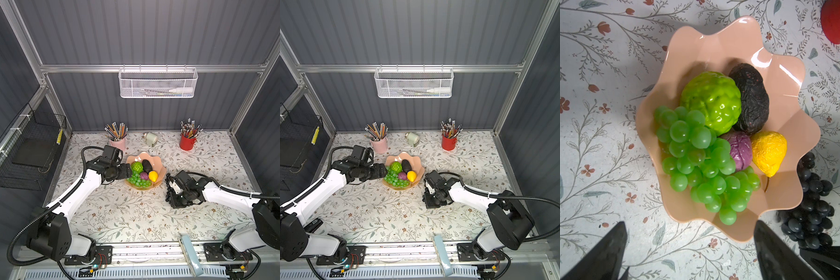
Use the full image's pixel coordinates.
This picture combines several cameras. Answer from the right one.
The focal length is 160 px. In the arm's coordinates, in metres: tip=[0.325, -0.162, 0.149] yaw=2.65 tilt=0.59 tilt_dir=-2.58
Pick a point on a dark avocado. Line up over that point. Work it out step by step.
Dark avocado: at (751, 97)
Where the gripper would land: (665, 196)
Offset right in the image ≈ 0.110 m
Offset up in the image ≈ 0.106 m
Image right, in the arm's axes = (cos(yaw), sin(yaw)) = (cos(2.65), sin(2.65)) = (-0.882, 0.472)
Image up, in the arm's axes = (-sin(yaw), cos(yaw)) = (-0.472, -0.882)
Move = offset right * image right + offset up * image up = 0.110 * (-0.882, 0.472) + 0.106 * (-0.472, -0.882) = (-0.147, -0.042) m
New position = tip + move = (0.325, -0.162) + (-0.147, -0.042) = (0.178, -0.204) m
Distance to move = sqrt((-0.147)^2 + (-0.042)^2) = 0.153 m
Lined up to begin with (within 0.02 m)? 0.153 >= 0.02, so no
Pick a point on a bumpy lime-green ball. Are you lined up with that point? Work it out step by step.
Bumpy lime-green ball: at (712, 101)
Where the gripper would land: (665, 196)
Offset right in the image ≈ 0.046 m
Offset up in the image ≈ 0.092 m
Image right, in the arm's axes = (cos(yaw), sin(yaw)) = (cos(2.65), sin(2.65)) = (-0.882, 0.472)
Image up, in the arm's axes = (-sin(yaw), cos(yaw)) = (-0.472, -0.882)
Move = offset right * image right + offset up * image up = 0.046 * (-0.882, 0.472) + 0.092 * (-0.472, -0.882) = (-0.084, -0.059) m
New position = tip + move = (0.325, -0.162) + (-0.084, -0.059) = (0.241, -0.221) m
Distance to move = sqrt((-0.084)^2 + (-0.059)^2) = 0.103 m
Lined up (within 0.02 m)? 0.103 >= 0.02, so no
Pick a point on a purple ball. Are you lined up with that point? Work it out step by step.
Purple ball: at (740, 153)
Where the gripper would land: (665, 196)
Offset right in the image ≈ 0.093 m
Offset up in the image ≈ 0.040 m
Image right, in the arm's axes = (cos(yaw), sin(yaw)) = (cos(2.65), sin(2.65)) = (-0.882, 0.472)
Image up, in the arm's axes = (-sin(yaw), cos(yaw)) = (-0.472, -0.882)
Move = offset right * image right + offset up * image up = 0.093 * (-0.882, 0.472) + 0.040 * (-0.472, -0.882) = (-0.101, 0.009) m
New position = tip + move = (0.325, -0.162) + (-0.101, 0.009) = (0.224, -0.153) m
Distance to move = sqrt((-0.101)^2 + 0.009^2) = 0.101 m
Lined up (within 0.02 m)? 0.101 >= 0.02, so no
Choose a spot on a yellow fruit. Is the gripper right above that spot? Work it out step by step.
Yellow fruit: at (768, 153)
Where the gripper would land: (665, 196)
Offset right in the image ≈ 0.138 m
Offset up in the image ≈ 0.040 m
Image right, in the arm's axes = (cos(yaw), sin(yaw)) = (cos(2.65), sin(2.65)) = (-0.882, 0.472)
Image up, in the arm's axes = (-sin(yaw), cos(yaw)) = (-0.472, -0.882)
Move = offset right * image right + offset up * image up = 0.138 * (-0.882, 0.472) + 0.040 * (-0.472, -0.882) = (-0.141, 0.030) m
New position = tip + move = (0.325, -0.162) + (-0.141, 0.030) = (0.184, -0.132) m
Distance to move = sqrt((-0.141)^2 + 0.030^2) = 0.144 m
Lined up (within 0.02 m)? 0.144 >= 0.02, so no
